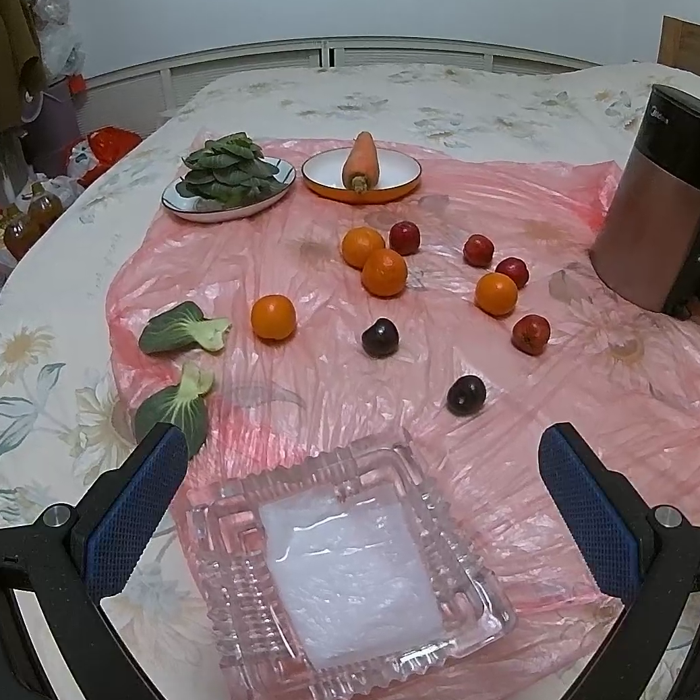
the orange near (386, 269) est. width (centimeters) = 4
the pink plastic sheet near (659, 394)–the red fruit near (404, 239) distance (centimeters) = 29
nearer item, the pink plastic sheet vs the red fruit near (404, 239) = pink plastic sheet
